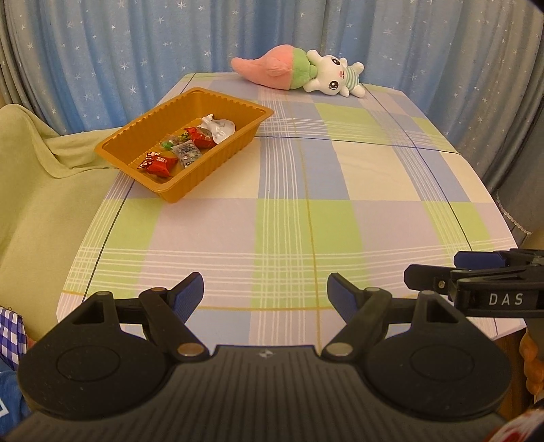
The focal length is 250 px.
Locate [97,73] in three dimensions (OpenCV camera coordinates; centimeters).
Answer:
(-73.2, -61.8, 79.2)

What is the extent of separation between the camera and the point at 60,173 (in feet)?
2.963

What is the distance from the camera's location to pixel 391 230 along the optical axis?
0.357 meters

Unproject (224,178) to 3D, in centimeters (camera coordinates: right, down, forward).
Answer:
(-6.8, -6.2, 41.6)

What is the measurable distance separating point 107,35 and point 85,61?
0.609ft

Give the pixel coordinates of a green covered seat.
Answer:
[37,177]

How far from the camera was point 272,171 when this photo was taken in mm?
432

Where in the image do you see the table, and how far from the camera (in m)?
(333, 190), 0.408 m

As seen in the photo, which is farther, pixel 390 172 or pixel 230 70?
pixel 230 70

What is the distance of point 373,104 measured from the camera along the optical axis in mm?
652

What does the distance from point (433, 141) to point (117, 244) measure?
737 mm

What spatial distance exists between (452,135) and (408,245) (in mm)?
1006

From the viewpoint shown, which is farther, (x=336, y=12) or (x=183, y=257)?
(x=336, y=12)

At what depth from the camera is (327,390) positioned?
0.149 ft

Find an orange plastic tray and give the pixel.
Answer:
(236, 147)

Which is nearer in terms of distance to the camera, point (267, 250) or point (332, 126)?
point (267, 250)

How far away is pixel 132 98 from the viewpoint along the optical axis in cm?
86.6

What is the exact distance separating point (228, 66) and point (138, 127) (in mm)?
552

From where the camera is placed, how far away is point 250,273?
307 mm

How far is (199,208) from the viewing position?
1.220ft
